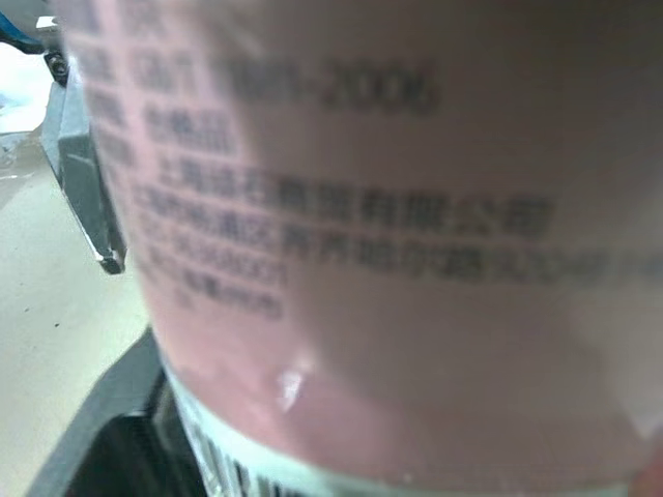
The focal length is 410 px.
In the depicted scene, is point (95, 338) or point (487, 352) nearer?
point (487, 352)

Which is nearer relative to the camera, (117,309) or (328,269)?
(328,269)

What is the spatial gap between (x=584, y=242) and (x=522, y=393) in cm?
1.8

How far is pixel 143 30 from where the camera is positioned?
0.127 feet

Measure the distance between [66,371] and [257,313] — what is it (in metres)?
0.087

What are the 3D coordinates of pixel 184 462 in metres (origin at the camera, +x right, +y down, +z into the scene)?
(-0.022, 0.031, 0.060)

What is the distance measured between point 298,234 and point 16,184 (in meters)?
0.192

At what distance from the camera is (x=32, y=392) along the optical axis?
98 mm

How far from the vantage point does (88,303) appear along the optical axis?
121 mm

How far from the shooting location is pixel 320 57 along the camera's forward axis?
3.7 cm

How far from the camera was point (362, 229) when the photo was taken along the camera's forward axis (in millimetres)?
42

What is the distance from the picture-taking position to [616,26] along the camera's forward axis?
3.9 centimetres

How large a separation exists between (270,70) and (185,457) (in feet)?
0.179

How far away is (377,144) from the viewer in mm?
40

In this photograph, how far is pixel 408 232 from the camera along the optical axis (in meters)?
0.042

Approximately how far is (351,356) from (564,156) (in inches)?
1.22

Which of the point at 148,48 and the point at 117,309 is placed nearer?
the point at 148,48

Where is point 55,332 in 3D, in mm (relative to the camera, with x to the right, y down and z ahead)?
(-78, 23, 112)

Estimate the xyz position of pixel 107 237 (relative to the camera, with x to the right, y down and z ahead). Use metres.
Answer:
(-0.042, -0.002, 0.075)

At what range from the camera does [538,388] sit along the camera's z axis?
0.045 m
